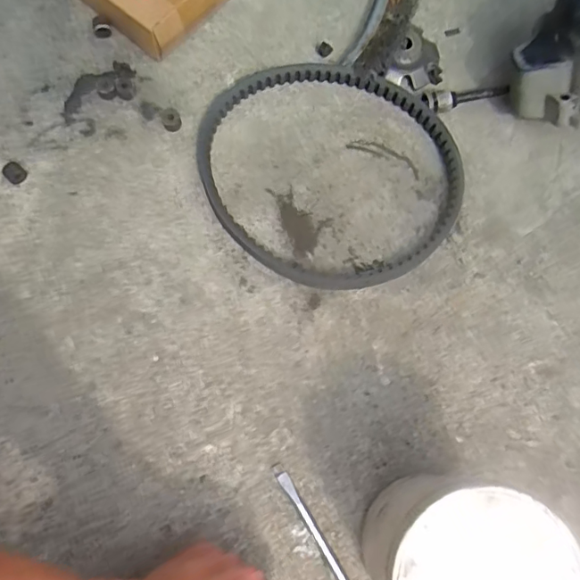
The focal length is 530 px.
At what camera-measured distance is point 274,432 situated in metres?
0.465

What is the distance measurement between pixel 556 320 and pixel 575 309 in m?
0.022

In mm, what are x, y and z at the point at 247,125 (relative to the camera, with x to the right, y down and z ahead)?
(-42, -165, 535)

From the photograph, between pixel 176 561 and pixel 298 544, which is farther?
pixel 298 544

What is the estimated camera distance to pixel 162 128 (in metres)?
0.522

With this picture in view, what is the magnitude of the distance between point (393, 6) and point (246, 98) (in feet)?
0.565

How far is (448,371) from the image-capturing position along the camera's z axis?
0.484 m

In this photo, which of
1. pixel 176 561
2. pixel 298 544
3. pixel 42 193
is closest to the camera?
pixel 176 561

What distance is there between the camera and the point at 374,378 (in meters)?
0.479

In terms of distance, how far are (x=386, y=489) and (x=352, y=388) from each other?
89 millimetres

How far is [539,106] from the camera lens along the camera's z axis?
1.645 ft

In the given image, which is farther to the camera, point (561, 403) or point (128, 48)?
point (128, 48)

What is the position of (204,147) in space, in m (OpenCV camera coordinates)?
(-0.083, -0.138, 0.518)

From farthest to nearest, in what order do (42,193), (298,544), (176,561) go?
(42,193), (298,544), (176,561)

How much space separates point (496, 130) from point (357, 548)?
1.377 ft

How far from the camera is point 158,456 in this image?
0.456 metres

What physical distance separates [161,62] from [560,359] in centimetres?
48.1

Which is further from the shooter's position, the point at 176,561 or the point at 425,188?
the point at 425,188

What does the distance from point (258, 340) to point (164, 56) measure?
0.301m

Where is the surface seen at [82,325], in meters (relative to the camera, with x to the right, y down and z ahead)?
(-0.185, 0.031, 0.476)

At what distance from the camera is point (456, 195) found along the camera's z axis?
515 millimetres

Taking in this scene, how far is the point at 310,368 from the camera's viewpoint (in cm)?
48.1

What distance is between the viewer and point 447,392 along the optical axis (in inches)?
18.89
